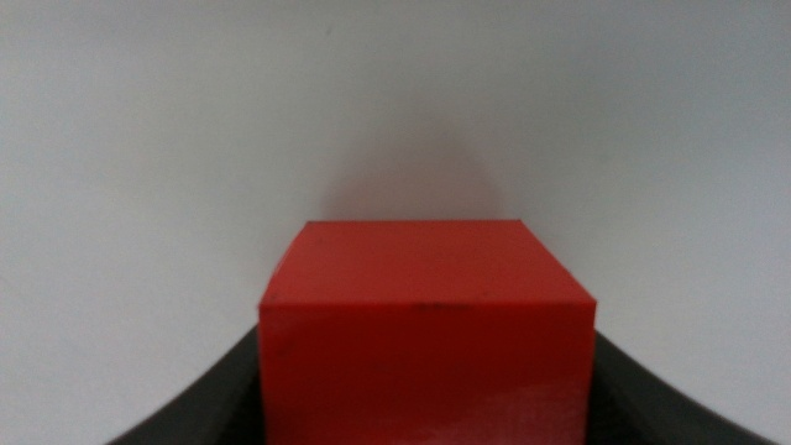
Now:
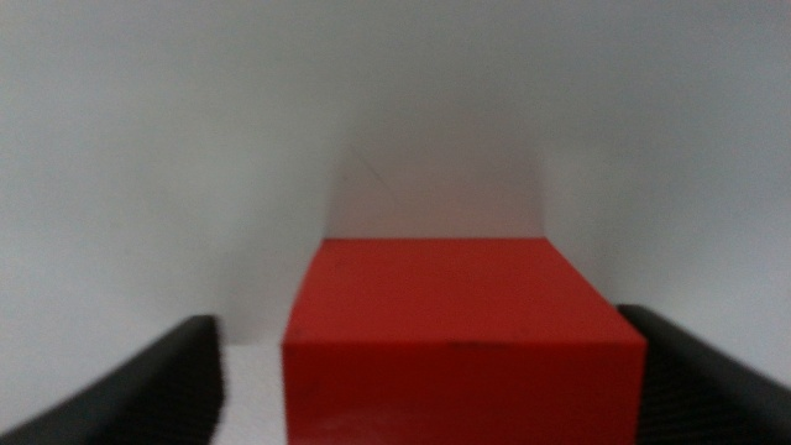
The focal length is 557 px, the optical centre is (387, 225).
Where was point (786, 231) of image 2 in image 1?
hidden
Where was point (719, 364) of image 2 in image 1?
on the gripper
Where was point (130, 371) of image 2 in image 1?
on the gripper
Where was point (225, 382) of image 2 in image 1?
on the gripper
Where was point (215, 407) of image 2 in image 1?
on the gripper
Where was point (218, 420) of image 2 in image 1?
on the gripper
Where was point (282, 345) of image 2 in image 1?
on the gripper
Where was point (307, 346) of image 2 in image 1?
on the gripper
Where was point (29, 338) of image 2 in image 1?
out of view
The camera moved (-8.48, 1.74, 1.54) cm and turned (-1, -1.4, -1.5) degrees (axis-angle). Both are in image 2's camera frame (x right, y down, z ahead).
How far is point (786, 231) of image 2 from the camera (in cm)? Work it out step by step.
Match in image 1: hidden, so can't triangulate
Estimated depth ≈ 12.9 cm
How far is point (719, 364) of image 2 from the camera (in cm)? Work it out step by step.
Match in image 1: it moves with the camera, so can't triangulate
Estimated depth ≈ 8.5 cm
